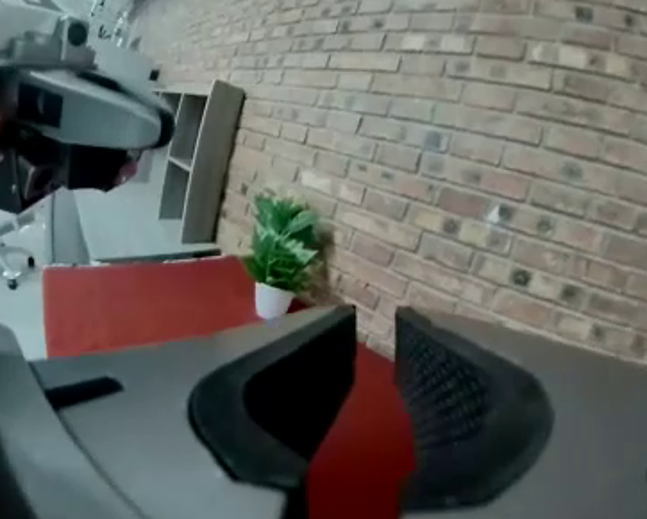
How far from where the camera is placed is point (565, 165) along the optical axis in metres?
0.362

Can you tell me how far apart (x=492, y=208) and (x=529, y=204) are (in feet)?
0.253

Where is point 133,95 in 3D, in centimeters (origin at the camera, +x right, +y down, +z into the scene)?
(-12.2, -8.9, 13.1)

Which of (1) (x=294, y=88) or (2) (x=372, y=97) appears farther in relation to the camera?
(1) (x=294, y=88)

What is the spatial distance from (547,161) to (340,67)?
60.1 cm

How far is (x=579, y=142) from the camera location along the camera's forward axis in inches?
13.09

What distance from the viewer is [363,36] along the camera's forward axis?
565 millimetres

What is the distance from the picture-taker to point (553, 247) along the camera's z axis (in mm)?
415

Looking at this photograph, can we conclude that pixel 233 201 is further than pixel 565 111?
Yes

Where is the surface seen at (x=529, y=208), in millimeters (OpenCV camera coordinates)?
(402, -78, 427)

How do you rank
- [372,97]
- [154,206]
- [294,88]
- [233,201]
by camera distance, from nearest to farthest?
[372,97] < [294,88] < [233,201] < [154,206]

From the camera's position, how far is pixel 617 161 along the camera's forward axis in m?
0.296

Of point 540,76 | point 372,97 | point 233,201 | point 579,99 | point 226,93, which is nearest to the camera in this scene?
point 579,99

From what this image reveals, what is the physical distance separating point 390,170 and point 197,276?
2.042ft

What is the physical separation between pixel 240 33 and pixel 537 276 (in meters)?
1.387

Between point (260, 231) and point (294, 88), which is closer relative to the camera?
point (260, 231)

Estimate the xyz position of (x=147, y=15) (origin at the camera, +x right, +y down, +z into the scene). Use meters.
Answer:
(-2.134, -2.436, 1.976)

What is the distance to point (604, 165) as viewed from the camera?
1.029ft

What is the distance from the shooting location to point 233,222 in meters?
1.026

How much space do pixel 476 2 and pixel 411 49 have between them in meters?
0.201

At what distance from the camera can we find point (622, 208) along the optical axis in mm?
312

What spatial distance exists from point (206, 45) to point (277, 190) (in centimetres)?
101.8

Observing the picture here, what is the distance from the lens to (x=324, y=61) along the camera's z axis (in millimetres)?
660
